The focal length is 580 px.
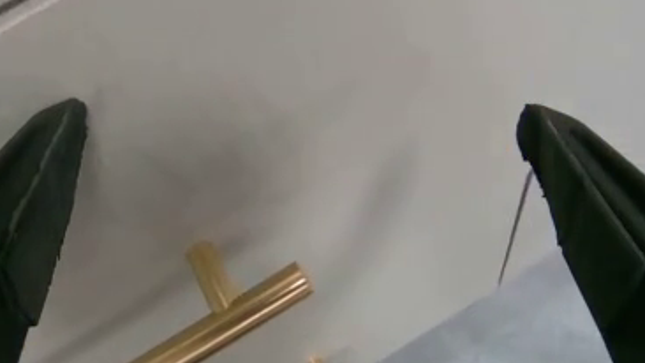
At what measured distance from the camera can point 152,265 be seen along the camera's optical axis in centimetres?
19.0

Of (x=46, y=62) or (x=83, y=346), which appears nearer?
(x=46, y=62)

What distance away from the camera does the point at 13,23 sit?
0.112 metres

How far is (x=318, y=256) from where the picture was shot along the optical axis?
0.829 ft

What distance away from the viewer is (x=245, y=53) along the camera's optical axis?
0.501 feet

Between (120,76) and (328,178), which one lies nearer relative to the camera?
(120,76)

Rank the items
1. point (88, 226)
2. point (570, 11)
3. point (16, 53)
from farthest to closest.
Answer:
point (570, 11), point (88, 226), point (16, 53)

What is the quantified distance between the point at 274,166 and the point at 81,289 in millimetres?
73

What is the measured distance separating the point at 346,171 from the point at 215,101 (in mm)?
71

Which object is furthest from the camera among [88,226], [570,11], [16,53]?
[570,11]

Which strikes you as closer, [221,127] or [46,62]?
[46,62]

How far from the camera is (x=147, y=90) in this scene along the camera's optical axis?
0.143m

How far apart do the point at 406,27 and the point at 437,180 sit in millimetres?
100

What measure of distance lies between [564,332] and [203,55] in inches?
20.94

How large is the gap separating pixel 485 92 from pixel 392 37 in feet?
0.209

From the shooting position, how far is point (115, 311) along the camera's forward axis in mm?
199

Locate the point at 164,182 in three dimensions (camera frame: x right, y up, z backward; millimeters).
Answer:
(-46, 0, -164)

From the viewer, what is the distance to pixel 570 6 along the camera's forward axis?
21.2 cm

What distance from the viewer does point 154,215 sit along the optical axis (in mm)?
172

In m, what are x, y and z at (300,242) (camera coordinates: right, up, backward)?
(-0.010, -0.024, -0.235)

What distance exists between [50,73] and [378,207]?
0.155 metres

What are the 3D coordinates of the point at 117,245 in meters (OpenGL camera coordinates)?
(-0.063, -0.020, -0.172)

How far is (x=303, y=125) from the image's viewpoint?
18.3 cm
